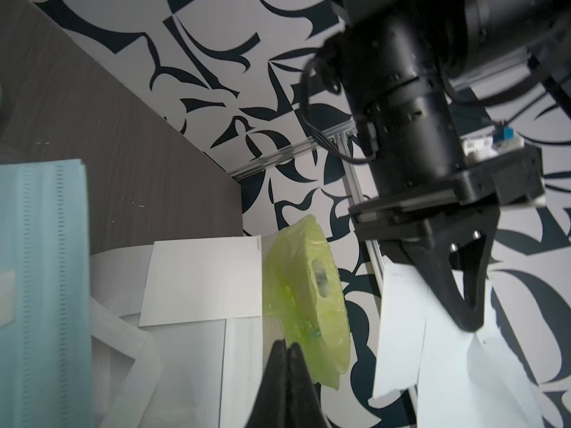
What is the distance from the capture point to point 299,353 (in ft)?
0.273

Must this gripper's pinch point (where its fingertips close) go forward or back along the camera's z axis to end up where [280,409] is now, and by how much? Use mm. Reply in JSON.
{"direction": "back", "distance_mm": 33}

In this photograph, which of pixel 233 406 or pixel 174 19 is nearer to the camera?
pixel 233 406

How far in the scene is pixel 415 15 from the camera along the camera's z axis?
0.463 feet

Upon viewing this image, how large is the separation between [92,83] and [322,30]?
47.1 centimetres

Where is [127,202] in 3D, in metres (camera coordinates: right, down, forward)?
(-0.287, -0.019, 0.451)

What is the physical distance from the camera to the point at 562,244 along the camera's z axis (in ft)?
1.616

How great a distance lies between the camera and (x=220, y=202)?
0.740 meters

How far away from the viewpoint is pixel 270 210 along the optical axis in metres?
0.838

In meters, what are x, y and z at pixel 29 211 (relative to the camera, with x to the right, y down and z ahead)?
(-0.143, -0.001, 0.140)

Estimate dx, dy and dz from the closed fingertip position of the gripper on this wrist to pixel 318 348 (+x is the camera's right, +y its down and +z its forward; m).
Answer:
(0.041, 0.121, 0.232)

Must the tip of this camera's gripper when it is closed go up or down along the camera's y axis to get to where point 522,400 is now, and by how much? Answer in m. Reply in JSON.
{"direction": "down", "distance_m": 0.057}

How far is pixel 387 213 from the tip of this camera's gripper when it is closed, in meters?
0.100

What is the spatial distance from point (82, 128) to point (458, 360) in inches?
22.27

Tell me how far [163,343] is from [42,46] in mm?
473

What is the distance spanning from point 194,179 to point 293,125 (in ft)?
1.107

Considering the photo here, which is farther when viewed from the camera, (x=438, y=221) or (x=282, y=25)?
(x=282, y=25)

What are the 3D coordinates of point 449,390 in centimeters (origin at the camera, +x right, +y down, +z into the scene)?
(10.5, 10.5, 14.8)

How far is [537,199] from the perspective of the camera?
0.399 feet

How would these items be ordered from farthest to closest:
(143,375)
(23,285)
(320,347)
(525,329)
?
1. (525,329)
2. (320,347)
3. (143,375)
4. (23,285)

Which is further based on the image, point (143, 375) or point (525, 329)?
point (525, 329)

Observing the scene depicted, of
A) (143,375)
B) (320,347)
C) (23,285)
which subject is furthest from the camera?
(320,347)

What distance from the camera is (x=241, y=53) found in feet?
1.839

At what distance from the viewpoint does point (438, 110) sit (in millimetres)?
136

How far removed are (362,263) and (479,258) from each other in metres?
0.527

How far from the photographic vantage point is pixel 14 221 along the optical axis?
13.8 cm

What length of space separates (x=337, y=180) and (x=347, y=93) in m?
0.629
